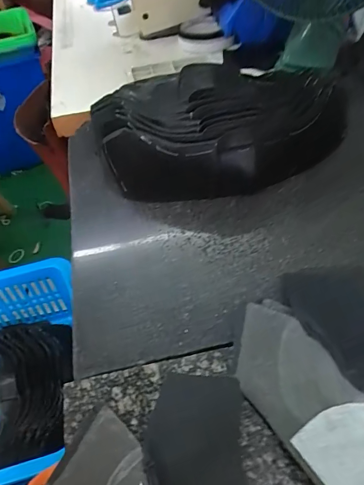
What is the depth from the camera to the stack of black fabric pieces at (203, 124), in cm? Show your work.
Opposite edges: (98, 139), (345, 116)
Actual size parallel to the image plane ≈ 27.5 cm
Size in pixels = √((345 − 98)² + (139 − 116)²) = 248 px
Focal length ≈ 370 px
Depth = focal length × actual size / size in pixels = 370 × 27.5 / 248 = 41.0 cm
